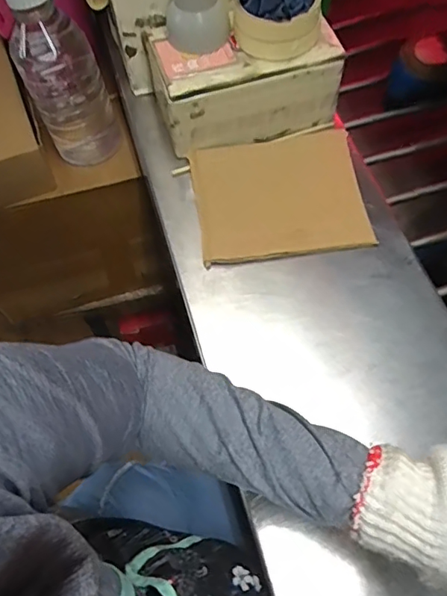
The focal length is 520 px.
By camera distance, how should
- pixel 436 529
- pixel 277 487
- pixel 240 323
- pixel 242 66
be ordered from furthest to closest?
pixel 242 66 > pixel 240 323 > pixel 277 487 > pixel 436 529

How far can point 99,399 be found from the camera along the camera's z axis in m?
0.278

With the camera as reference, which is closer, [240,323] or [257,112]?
[240,323]

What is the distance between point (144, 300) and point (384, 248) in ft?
1.817

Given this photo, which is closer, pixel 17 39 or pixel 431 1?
pixel 17 39

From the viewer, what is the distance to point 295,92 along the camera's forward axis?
0.570 meters

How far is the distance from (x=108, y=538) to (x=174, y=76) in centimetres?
44.9

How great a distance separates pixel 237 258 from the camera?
0.536 meters

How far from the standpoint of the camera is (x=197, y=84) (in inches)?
21.35

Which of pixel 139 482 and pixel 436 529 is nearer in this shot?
pixel 436 529

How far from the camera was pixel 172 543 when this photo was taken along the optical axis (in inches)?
17.37

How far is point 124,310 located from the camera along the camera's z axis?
3.291 feet

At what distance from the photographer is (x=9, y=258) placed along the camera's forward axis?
2.627 feet

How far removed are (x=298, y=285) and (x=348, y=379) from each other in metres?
0.106

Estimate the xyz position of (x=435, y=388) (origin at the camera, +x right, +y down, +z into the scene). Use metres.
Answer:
(0.186, 0.080, 0.460)

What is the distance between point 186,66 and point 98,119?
0.190 m

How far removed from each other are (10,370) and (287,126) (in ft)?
1.574

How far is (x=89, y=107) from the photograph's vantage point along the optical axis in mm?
685

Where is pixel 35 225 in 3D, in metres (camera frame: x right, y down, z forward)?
(-0.266, -0.102, 0.738)

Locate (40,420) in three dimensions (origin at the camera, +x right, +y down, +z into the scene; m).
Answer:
(-0.079, 0.053, 0.223)

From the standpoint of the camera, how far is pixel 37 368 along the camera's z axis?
244mm

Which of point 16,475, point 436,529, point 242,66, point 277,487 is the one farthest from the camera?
point 242,66
